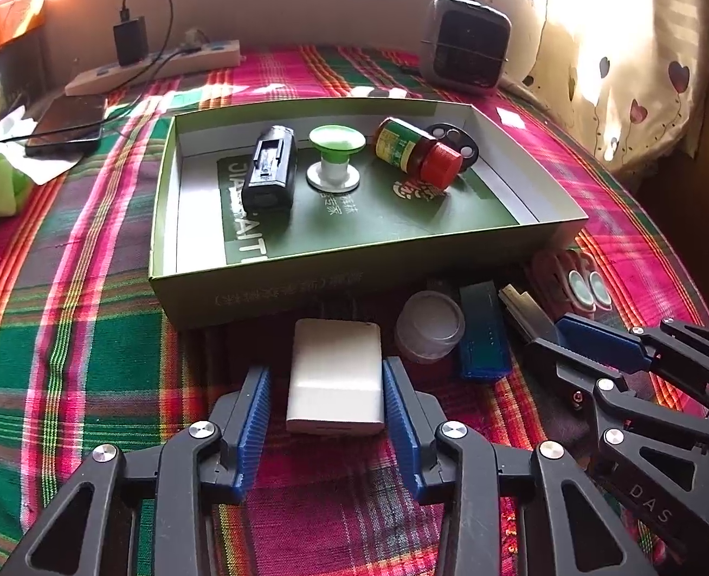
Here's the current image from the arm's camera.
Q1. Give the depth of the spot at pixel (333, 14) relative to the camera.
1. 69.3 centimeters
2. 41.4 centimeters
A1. 2

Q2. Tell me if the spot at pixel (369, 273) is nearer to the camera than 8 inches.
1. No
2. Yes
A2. 2

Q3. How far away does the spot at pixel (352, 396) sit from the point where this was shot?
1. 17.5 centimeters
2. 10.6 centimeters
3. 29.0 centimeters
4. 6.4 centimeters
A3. 2

